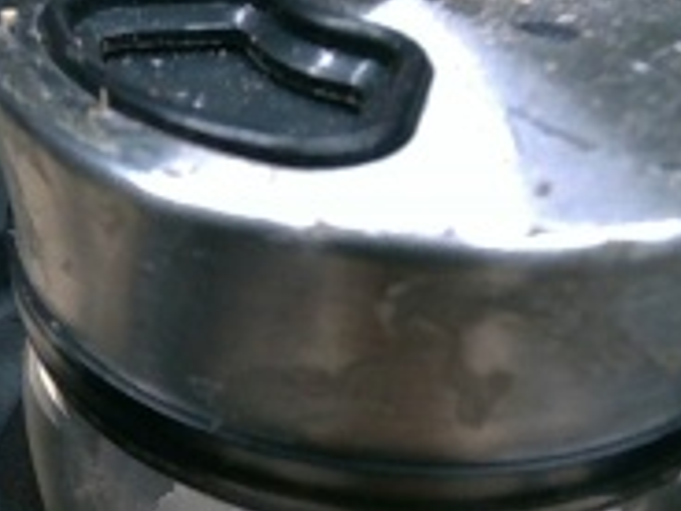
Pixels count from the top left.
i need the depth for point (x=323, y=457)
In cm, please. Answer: Looks like 5.0 cm.
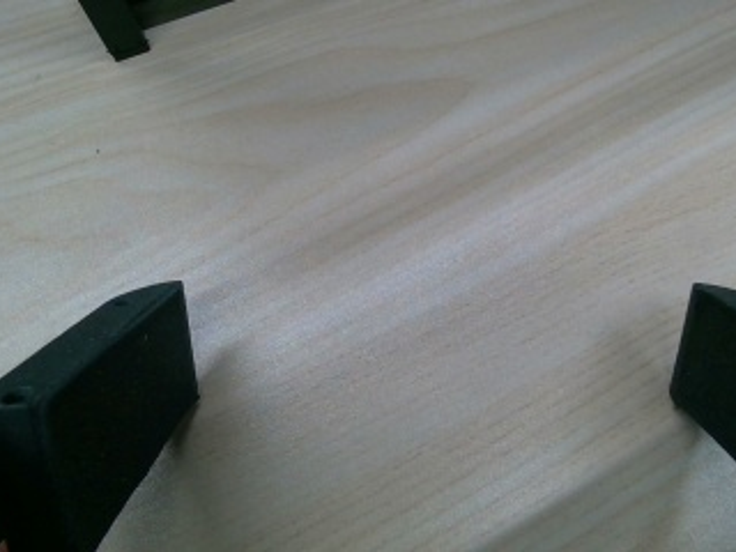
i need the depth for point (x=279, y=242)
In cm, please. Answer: Looks like 8.5 cm.
